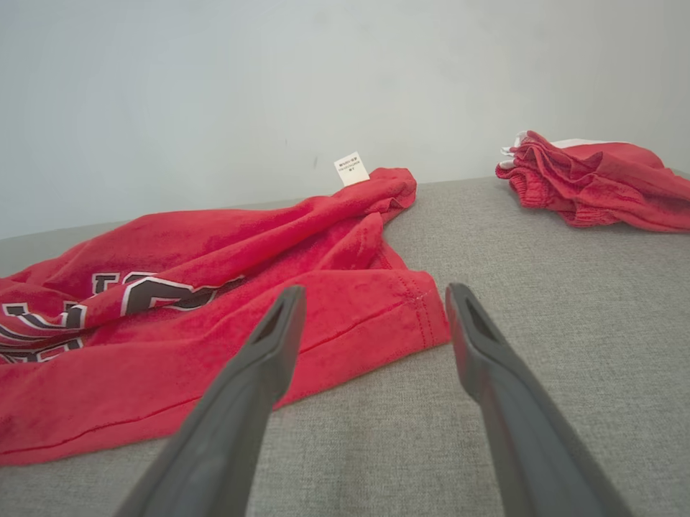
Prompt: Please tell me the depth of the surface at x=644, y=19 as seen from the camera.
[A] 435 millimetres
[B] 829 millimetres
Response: A

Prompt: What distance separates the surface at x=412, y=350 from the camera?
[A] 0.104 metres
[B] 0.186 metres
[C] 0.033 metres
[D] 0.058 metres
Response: B

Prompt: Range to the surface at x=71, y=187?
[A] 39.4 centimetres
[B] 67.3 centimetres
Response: B

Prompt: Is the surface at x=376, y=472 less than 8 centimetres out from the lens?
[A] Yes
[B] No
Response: B

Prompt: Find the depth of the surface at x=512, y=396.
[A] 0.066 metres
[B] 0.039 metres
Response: A

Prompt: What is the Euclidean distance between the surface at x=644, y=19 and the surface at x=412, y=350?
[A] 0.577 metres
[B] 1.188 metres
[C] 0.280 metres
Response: A

